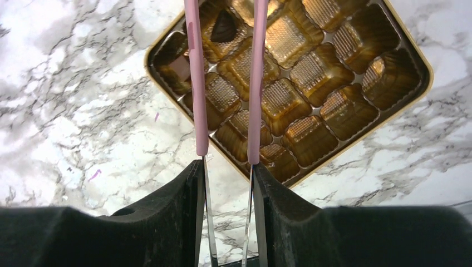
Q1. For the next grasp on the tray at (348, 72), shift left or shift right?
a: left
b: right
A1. b

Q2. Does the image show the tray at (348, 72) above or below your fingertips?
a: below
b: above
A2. b

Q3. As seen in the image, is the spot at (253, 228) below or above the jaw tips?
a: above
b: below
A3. b

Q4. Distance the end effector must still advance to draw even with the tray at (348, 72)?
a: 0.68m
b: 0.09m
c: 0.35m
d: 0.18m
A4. b

